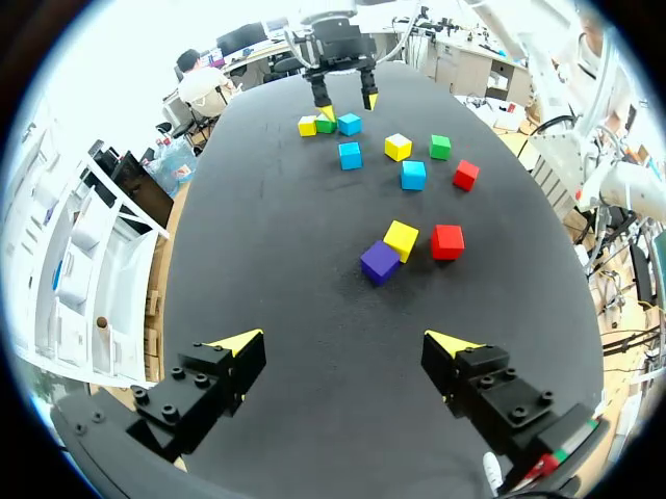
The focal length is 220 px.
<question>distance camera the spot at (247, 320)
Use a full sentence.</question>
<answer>The distance between the lens and the spot at (247, 320) is 234 mm.</answer>
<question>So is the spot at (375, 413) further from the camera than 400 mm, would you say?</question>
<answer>No</answer>
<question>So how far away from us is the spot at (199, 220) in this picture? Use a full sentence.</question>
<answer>Looking through the camera, the spot at (199, 220) is about 318 mm away.</answer>
